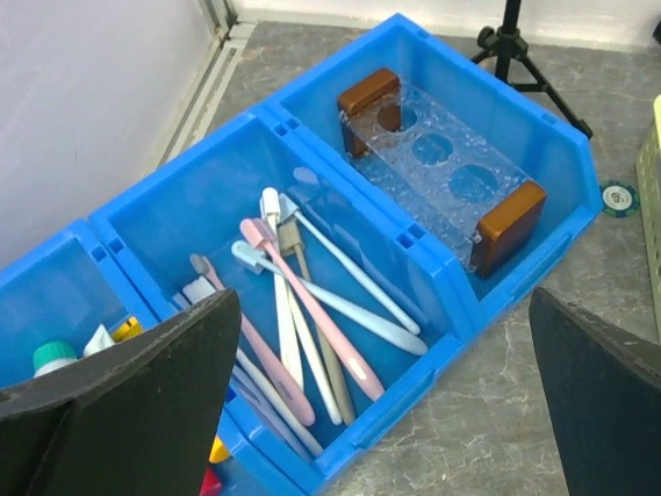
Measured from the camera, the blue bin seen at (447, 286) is 0.318 meters away.
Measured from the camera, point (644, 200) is 0.417 meters away.
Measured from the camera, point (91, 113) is 0.501 meters away.
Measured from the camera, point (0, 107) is 0.413 meters away.
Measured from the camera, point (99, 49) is 0.498 meters away.
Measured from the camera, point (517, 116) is 0.373 meters away.
